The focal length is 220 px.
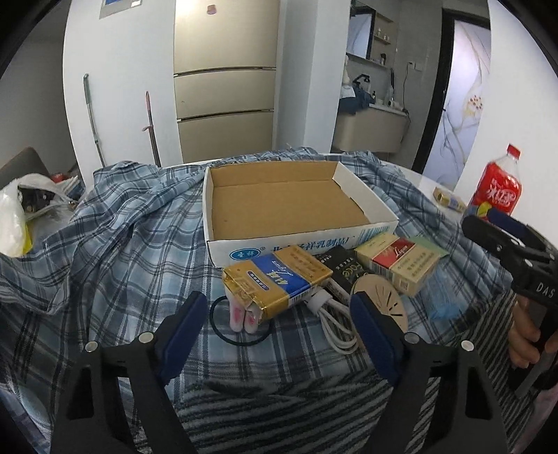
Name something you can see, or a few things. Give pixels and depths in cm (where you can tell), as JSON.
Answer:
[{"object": "round tan disc", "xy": [383, 300], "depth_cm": 17.4}, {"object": "red iced tea bottle", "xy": [498, 184]}, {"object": "black hair tie", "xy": [223, 331]}, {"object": "white cable", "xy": [334, 317]}, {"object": "plastic bag", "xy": [14, 217]}, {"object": "blue plaid shirt", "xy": [132, 244], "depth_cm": 22.0}]

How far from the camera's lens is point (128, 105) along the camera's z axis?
39.49 inches

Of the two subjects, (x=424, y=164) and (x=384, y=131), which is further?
(x=424, y=164)

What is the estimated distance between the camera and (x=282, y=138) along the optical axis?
1.601 metres

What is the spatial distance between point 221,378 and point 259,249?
0.127 meters

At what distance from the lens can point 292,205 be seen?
12.69 inches

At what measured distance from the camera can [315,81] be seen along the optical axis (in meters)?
1.049

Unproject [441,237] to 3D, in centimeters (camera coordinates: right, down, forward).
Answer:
(26.2, 0.3, 27.3)

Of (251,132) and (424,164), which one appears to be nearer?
(251,132)

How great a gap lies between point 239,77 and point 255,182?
0.861 m

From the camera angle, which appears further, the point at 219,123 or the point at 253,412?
the point at 219,123

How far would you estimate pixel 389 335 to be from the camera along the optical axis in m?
0.071

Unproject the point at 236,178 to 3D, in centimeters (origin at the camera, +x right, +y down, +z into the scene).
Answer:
(-7.1, -9.5, 34.4)

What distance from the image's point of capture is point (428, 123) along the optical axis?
1412 millimetres

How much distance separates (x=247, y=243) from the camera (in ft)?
0.664

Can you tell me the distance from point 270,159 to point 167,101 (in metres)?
1.288

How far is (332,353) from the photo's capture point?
0.539ft

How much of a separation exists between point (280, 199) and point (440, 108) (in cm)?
199.5
